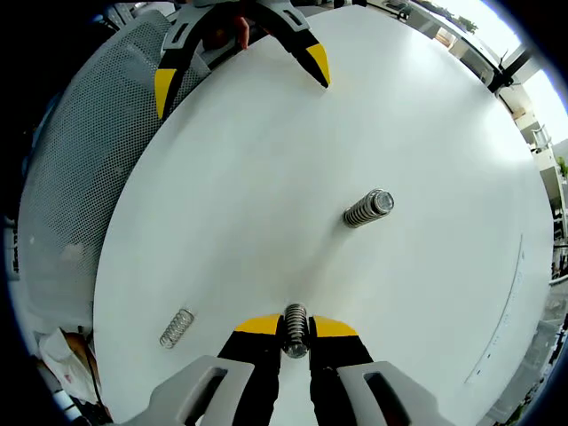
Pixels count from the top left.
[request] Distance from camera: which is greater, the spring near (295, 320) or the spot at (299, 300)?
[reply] spot at (299, 300)
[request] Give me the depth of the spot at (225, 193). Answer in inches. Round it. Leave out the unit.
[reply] 6
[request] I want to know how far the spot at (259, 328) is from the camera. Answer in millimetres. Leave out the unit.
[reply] 83
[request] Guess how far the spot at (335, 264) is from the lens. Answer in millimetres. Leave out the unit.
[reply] 144
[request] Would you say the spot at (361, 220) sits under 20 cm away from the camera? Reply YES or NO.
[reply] YES
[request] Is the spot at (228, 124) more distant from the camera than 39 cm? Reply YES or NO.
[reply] NO
